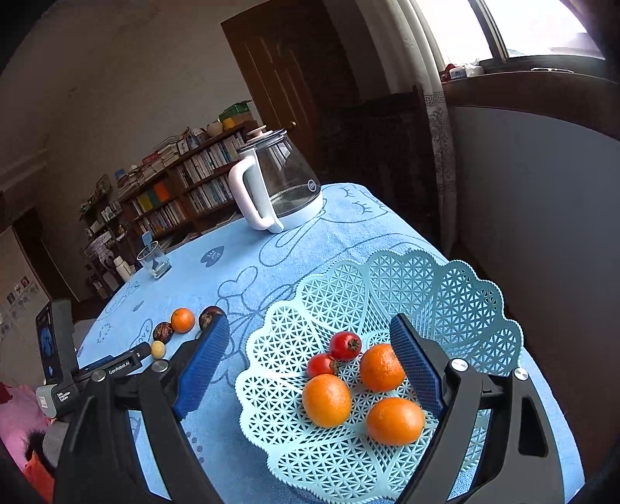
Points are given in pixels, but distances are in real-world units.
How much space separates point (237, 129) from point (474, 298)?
178.9 cm

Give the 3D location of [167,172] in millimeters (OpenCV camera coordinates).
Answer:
(-1192, -694, 1703)

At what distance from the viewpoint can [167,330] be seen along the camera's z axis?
31.4cm

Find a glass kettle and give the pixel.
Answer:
(279,182)

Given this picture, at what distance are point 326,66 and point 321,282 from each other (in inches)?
72.35

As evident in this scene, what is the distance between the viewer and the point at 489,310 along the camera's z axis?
0.141m

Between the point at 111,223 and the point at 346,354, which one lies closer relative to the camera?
the point at 346,354

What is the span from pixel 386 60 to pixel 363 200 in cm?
88.2

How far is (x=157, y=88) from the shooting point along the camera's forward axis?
145.4cm

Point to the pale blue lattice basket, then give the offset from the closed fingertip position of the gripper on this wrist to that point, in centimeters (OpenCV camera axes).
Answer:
(457, 294), offset (13.1, -0.1, 4.7)

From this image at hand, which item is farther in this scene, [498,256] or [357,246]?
[498,256]

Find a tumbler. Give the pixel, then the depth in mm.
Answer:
(153, 261), 509 mm

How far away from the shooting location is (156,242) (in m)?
0.514

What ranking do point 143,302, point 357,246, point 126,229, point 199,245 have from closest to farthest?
point 357,246 → point 143,302 → point 199,245 → point 126,229

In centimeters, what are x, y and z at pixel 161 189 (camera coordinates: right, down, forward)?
(-135.1, -59.8, 185.9)

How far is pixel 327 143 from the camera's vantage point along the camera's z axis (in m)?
1.734

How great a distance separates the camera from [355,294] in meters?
0.238

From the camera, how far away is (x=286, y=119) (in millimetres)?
1653

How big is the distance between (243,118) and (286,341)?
176.5 cm

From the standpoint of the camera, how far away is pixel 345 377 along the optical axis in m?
0.189
